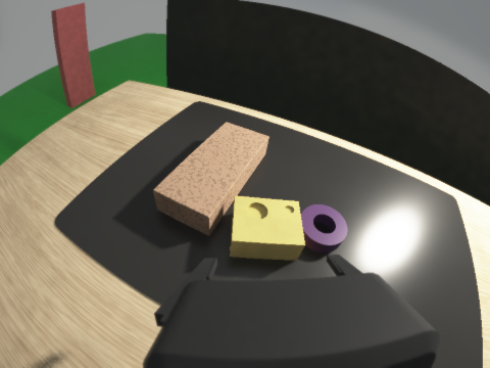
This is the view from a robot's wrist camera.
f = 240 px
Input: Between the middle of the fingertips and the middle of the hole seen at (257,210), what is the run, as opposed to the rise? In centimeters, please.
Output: 10.2
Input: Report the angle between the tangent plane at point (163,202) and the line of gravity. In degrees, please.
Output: 0
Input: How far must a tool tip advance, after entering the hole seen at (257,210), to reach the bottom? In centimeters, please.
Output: 0.6
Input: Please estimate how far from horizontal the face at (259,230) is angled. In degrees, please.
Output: 0
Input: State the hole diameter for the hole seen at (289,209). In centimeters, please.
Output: 1.2
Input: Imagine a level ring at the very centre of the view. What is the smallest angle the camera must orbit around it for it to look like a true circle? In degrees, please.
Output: 46
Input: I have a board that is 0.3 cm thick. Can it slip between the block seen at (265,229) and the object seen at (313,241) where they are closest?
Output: Yes.
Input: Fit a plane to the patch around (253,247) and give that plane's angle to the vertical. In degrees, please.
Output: 1
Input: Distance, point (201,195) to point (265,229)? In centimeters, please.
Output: 8.6
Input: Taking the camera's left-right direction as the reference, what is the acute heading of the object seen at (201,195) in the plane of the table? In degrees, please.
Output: 65
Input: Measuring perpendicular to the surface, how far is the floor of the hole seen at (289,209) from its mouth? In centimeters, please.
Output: 0.3
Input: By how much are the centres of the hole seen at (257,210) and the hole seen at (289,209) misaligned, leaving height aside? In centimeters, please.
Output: 4.0
